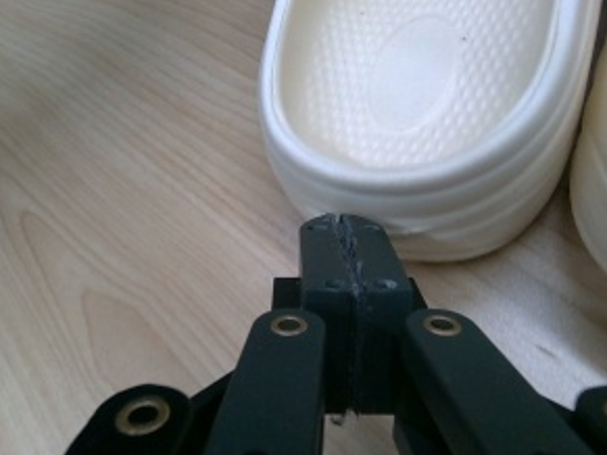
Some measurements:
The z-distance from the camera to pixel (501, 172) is 10.9 cm.
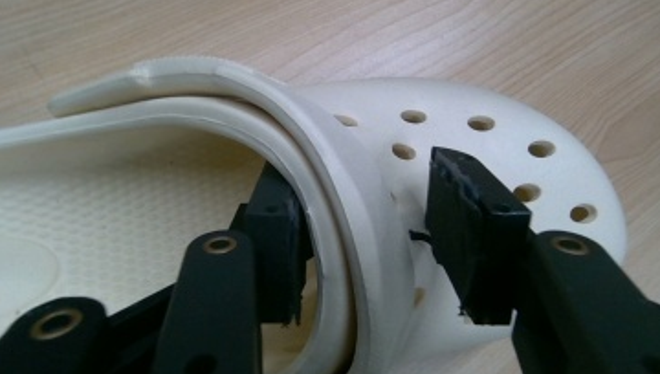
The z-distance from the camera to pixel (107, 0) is 17.3 cm.
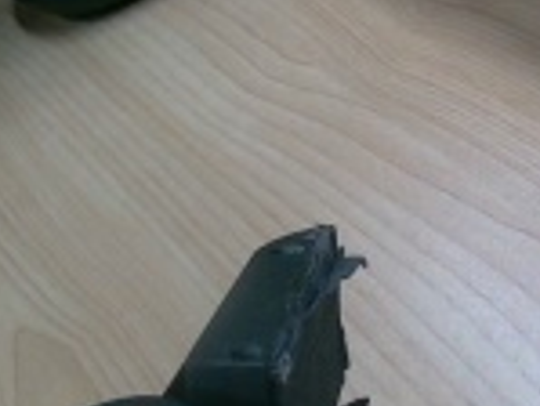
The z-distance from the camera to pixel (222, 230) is 25.6 cm.
